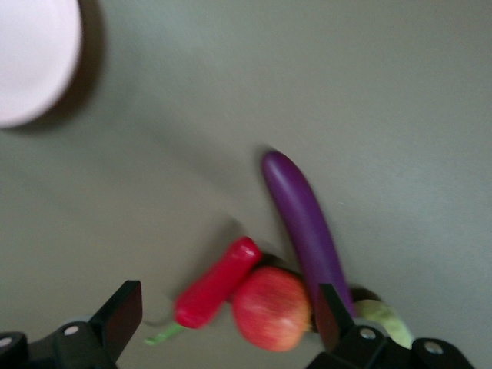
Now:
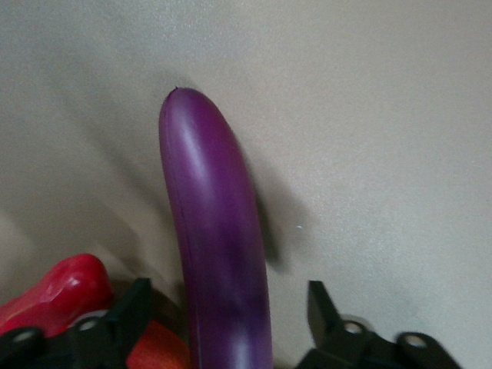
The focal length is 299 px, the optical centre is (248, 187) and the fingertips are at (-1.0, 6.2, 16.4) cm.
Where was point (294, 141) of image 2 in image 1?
[327, 159]
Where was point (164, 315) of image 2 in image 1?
[278, 267]
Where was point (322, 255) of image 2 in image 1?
[358, 216]
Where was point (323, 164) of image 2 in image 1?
[344, 167]
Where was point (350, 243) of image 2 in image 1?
[372, 205]
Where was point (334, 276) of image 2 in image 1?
[366, 226]
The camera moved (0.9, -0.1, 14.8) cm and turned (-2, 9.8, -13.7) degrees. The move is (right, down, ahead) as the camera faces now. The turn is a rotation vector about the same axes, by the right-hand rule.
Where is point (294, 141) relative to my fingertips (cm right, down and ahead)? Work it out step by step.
Match in image 1: (327, 159)
Lens distortion: small
With the camera's turn undone = (327, 159) rotated by (2, -9.8, 13.7) degrees = (280, 163)
Parallax in y = 163 - 141 = 22 px
Pixels from centre = 163 - 187 = -24 px
Depth = (focal length × move down - pixels from centre × move ahead) / parallax = (299 × (-0.1) - (-24) × 14.8) / 22 = (-29.9 - (-355.2)) / 22 = 325.3 / 22 = 14.8 cm
Right of the camera = (x - centre x) × depth / focal length = (294 - 248) × 14.8 / 299 = 2.3 cm
Down from the camera = (y - centre y) × depth / focal length = (141 - 187) × 14.8 / 299 = -2.3 cm
From the fingertips = (right, down, depth) - fingertips = (2.3, -2.3, 14.8) - (-1.0, 6.2, 16.4) = (3.3, -8.5, -1.6) cm
Between the fingers? no
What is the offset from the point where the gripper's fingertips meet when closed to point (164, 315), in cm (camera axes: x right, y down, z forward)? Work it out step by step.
Match in image 1: (278, 267)
Lens distortion: small
With the camera's turn undone = (278, 267) rotated by (2, -9.8, 13.7) degrees = (209, 255)
Parallax in y = 255 - 315 = -60 px
Pixels from centre = 255 - 187 = 68 px
Depth = (focal length × move down - pixels from centre × move ahead) / parallax = (299 × (-0.1) - 68 × 14.8) / (-60) = (-29.9 - 1006.4) / (-60) = -1036.3 / (-60) = 17.3 cm
Right of the camera = (x - centre x) × depth / focal length = (164 - 248) × 17.3 / 299 = -4.9 cm
Down from the camera = (y - centre y) × depth / focal length = (315 - 187) × 17.3 / 299 = 7.4 cm
From the fingertips = (right, down, depth) - fingertips = (-4.9, 7.4, 17.3) - (-1.0, 6.2, 16.4) = (-3.9, 1.2, 0.9) cm
Between the fingers? maybe
